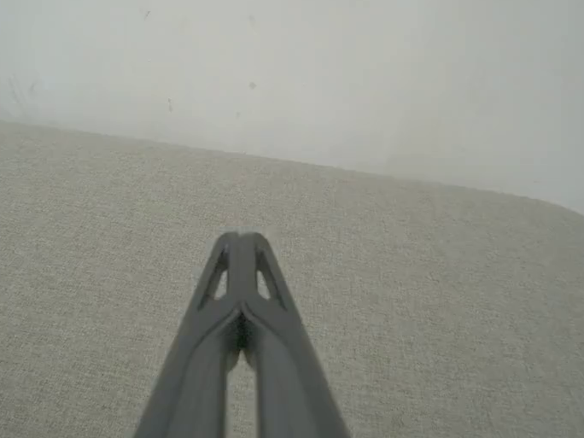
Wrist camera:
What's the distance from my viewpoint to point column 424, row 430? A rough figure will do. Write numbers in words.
twenty-six centimetres
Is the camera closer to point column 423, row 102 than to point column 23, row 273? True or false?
false
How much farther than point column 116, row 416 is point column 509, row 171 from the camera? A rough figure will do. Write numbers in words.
forty-three centimetres
